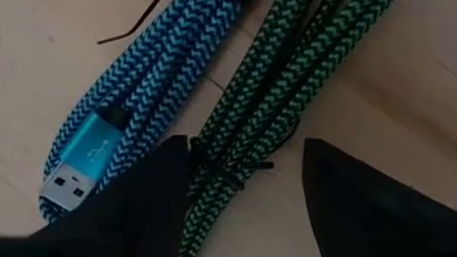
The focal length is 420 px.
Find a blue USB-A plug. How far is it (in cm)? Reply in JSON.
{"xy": [88, 152], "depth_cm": 12.1}
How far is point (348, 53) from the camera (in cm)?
10.2
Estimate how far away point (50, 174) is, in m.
0.123
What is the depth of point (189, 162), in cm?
11.1
